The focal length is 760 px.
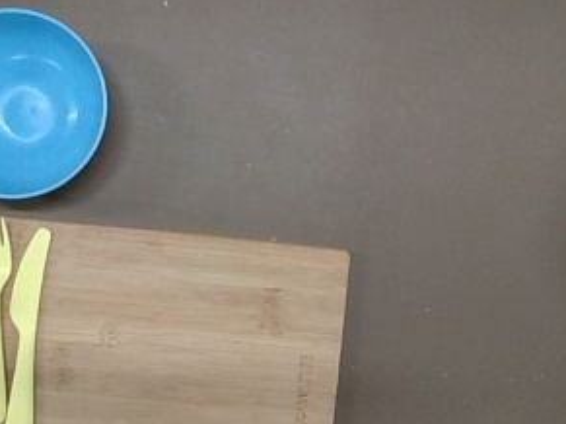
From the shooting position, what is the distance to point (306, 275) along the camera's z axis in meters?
0.585

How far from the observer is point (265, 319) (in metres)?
0.582

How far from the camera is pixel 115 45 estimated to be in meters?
0.585

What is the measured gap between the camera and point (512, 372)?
0.615 m

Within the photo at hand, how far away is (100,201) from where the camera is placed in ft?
1.914

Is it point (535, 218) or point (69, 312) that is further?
point (535, 218)

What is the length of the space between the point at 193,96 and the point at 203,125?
2.4cm

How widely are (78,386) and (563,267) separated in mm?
396

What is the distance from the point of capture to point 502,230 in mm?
615

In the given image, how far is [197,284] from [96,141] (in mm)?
133

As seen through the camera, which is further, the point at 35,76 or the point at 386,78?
the point at 386,78

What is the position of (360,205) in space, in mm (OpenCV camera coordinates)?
(61, -5, 603)

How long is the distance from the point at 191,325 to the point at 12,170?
0.585 ft

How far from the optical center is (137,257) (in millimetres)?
573

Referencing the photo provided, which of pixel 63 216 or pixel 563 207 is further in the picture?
pixel 563 207

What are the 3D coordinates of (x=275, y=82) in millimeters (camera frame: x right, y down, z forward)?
(-7, -102, 597)

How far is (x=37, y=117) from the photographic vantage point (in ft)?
1.857

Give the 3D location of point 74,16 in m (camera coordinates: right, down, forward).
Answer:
(-0.163, -0.152, 0.582)

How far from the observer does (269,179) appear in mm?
596

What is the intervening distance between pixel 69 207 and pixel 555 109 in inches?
15.61

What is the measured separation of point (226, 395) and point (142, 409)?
0.213 ft
